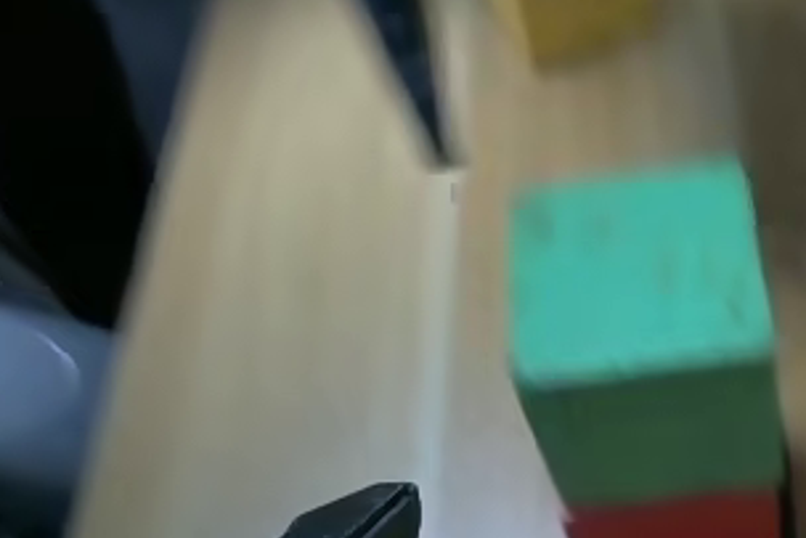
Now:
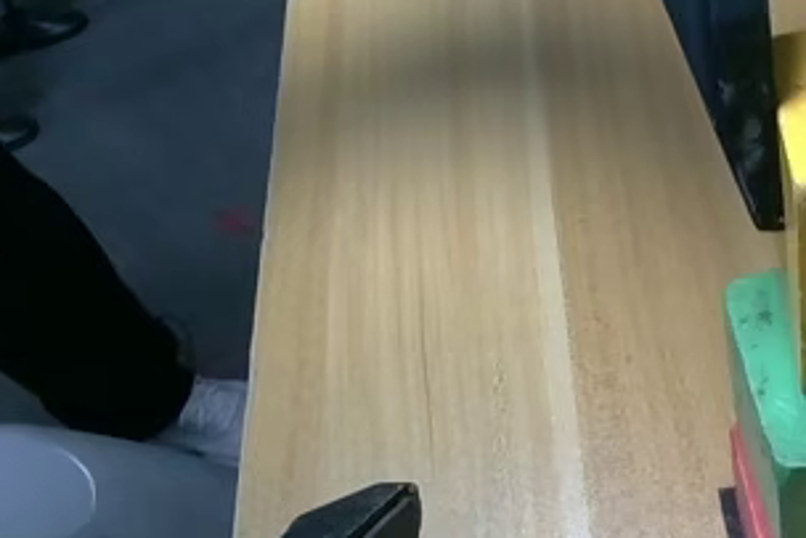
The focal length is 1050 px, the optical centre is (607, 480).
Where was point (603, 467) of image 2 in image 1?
[473, 387]
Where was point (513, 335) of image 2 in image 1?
[414, 252]
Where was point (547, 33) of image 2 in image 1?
out of view
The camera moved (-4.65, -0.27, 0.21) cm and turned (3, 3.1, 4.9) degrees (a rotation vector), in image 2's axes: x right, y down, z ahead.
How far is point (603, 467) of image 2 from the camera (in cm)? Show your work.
In image 1: (473, 387)
Lens distortion: small
Without the rotation = (473, 387) rotated by (-3, -3.1, -4.9) degrees = (410, 456)
Disparity in x = 410 - 603 = -193 px
Pixels from centre = 410 - 607 = -197 px
Depth = (focal length * move right - pixels from centre * move ahead) / disparity = (1050 * (-4.65) - (-197) * 0.21) / (-193) = (-4882.5 - (-41.37)) / (-193) = -4841.13 / (-193) = 25.1 cm
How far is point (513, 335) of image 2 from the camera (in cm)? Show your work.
In image 1: (414, 252)
Lens distortion: small
Without the rotation = (414, 252) rotated by (-3, -3.1, -4.9) degrees = (340, 326)
Disparity in x = 340 - 513 = -173 px
Pixels from centre = 340 - 607 = -267 px
Depth = (focal length * move right - pixels from centre * move ahead) / disparity = (1050 * (-4.65) - (-267) * 0.21) / (-173) = (-4882.5 - (-56.07)) / (-173) = -4826.43 / (-173) = 27.9 cm
